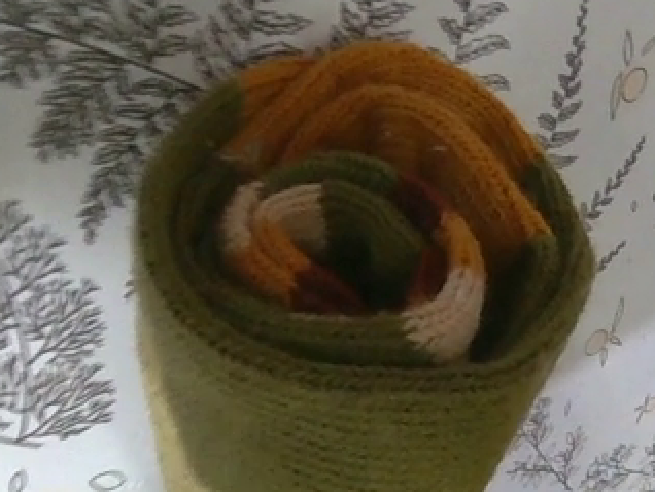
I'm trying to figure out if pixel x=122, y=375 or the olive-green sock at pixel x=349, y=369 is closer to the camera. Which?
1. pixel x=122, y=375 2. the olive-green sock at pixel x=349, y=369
2
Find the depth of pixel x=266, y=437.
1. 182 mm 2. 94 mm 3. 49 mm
2
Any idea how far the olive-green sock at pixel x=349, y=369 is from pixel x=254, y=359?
11 mm.
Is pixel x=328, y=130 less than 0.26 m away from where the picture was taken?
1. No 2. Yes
2
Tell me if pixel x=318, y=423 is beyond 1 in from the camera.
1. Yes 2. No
1
